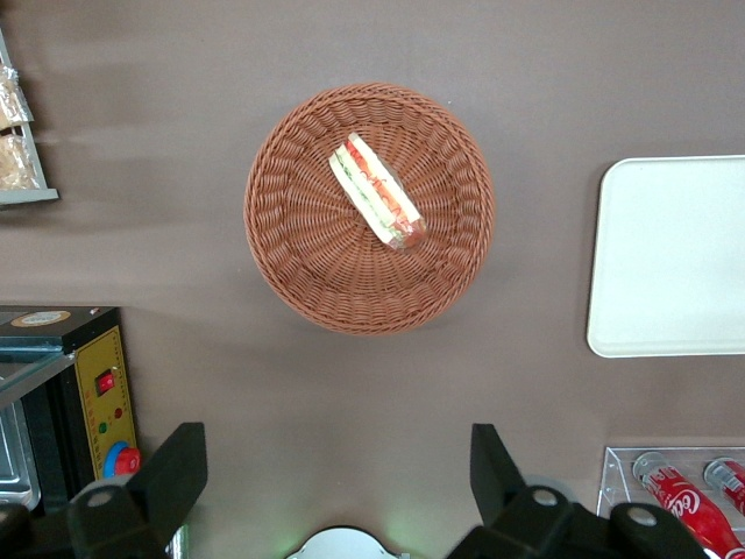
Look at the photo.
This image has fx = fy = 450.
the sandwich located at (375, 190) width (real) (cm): 5
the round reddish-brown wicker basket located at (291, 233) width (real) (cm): 29
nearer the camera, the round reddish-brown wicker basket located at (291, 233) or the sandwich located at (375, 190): sandwich
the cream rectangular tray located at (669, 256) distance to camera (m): 0.59
